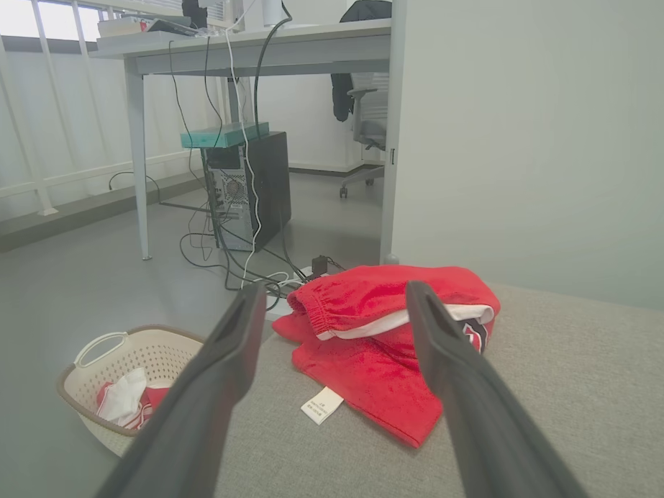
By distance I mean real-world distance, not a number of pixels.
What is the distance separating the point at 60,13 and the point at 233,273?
164.8 centimetres

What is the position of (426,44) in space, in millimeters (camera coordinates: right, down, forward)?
(181, -396, 672)

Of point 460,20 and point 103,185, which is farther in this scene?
point 103,185

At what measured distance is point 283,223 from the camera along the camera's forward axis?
185.9 centimetres

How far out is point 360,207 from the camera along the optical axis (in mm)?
2158

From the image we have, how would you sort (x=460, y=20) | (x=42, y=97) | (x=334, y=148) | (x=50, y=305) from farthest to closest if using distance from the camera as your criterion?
(x=334, y=148) → (x=42, y=97) → (x=50, y=305) → (x=460, y=20)

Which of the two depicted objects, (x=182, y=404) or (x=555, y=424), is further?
(x=555, y=424)

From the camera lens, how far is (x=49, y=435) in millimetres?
809

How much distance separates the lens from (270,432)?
0.299m

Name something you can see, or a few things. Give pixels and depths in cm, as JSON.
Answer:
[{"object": "dark computer tower", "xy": [262, 187], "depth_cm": 152.5}, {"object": "desk", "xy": [256, 47], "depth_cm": 84.5}]

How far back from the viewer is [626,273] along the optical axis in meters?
0.666

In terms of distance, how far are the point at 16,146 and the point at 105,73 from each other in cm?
65.4

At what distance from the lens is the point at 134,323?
1.179 m

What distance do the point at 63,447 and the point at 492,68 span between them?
1.188m

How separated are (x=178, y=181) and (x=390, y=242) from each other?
6.622 feet

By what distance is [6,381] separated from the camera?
3.176 ft

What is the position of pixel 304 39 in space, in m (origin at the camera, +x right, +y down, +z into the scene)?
(-0.065, -0.478, 0.799)

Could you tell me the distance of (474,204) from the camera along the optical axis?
2.475 feet
